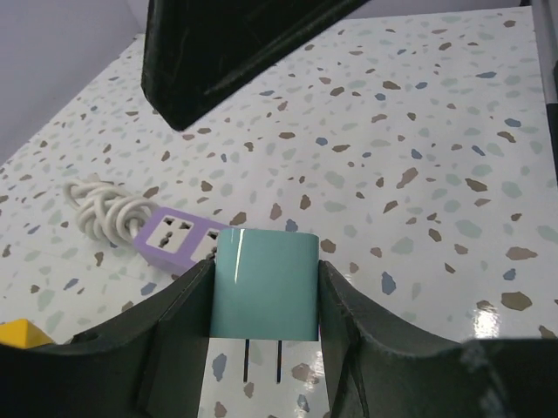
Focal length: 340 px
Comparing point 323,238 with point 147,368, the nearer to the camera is point 147,368.
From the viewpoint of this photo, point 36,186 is 46 centimeters away.
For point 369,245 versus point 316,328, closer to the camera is point 316,328.
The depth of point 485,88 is 38 centimeters.
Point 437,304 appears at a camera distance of 25 centimeters.
